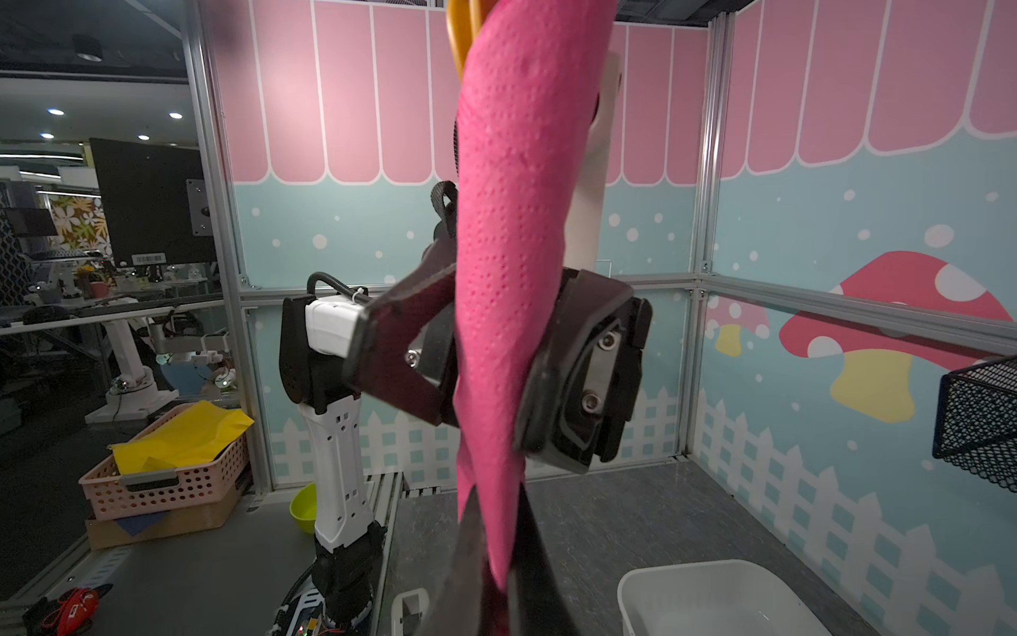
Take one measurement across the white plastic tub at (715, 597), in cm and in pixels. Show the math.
Real size ≈ 24.2 cm
Edges: (618, 597), (798, 597)
Size in pixels = 798 - 618 = 180 px
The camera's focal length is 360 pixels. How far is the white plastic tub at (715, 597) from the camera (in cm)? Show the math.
Depth = focal length × real size / size in pixels = 360 × 24.2 / 180 = 48.4 cm
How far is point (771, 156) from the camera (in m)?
0.69
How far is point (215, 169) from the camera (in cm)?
65.6
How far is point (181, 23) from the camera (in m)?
0.60
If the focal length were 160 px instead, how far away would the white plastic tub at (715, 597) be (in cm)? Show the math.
Depth = focal length × real size / size in pixels = 160 × 24.2 / 180 = 21.5 cm
